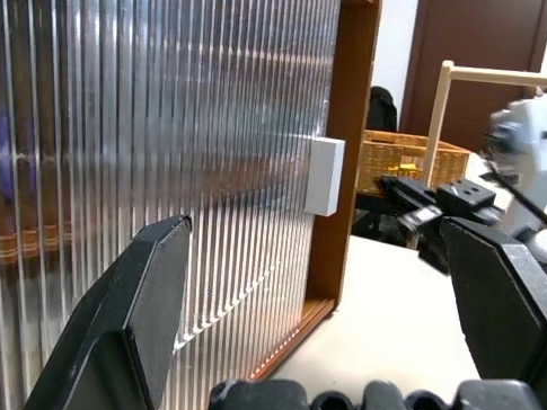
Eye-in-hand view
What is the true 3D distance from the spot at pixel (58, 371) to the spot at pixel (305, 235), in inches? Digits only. 11.6
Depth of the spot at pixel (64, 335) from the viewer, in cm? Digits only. 6.9
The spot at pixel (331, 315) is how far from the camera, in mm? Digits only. 439
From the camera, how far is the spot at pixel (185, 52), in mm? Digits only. 190
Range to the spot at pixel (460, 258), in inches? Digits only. 4.0
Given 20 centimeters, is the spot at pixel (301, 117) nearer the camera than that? no
